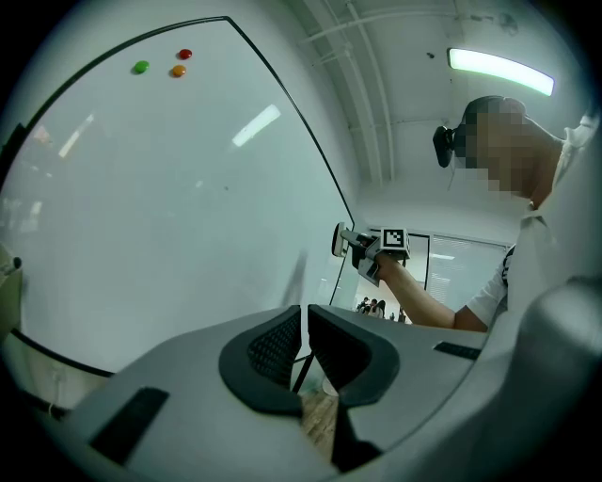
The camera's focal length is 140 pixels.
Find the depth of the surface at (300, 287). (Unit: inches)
21.1 inches.

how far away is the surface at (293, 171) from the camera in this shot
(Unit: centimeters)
43.8 centimeters.

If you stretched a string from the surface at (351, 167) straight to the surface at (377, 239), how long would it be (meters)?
2.078 meters.

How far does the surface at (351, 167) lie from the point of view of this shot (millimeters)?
2010 millimeters.

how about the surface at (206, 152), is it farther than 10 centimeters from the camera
Yes.

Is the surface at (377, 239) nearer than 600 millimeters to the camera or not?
Yes.

